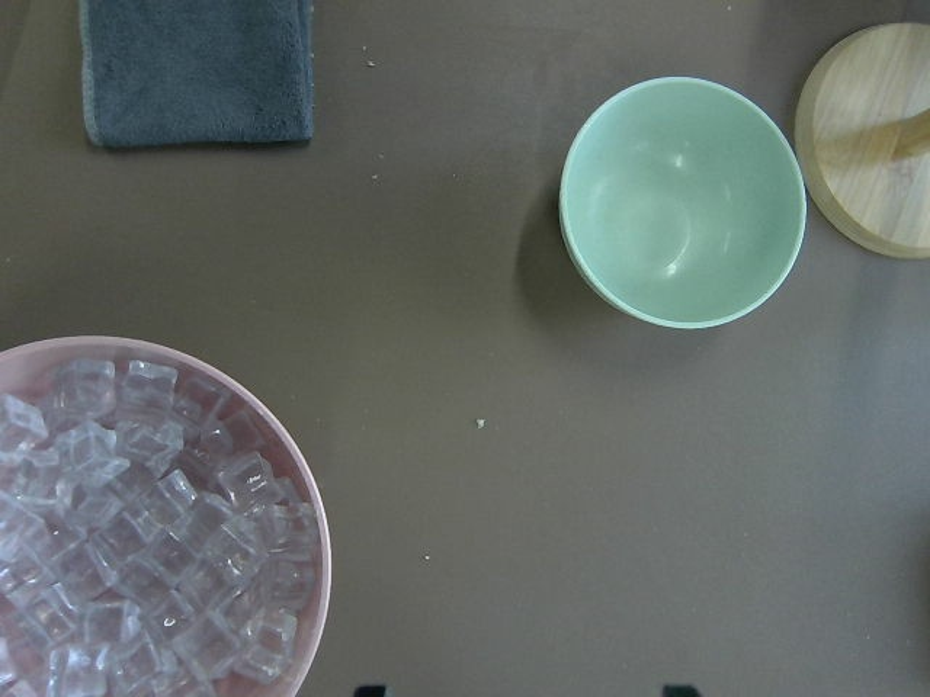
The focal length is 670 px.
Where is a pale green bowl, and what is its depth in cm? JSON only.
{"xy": [683, 206], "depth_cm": 40.0}
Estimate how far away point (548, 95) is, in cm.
40.8
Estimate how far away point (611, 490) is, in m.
0.399
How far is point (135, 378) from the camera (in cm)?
30.5
